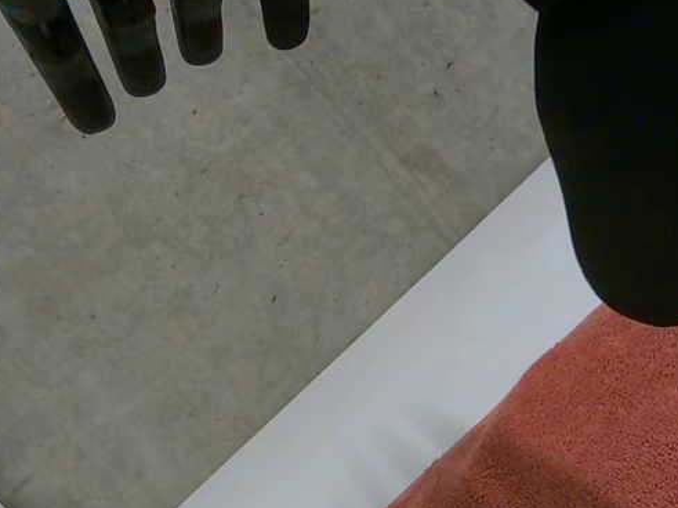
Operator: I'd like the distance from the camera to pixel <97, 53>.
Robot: 0.572 m
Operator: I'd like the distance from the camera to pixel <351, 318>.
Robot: 0.635 m
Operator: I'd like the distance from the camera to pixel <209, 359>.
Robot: 0.600 m
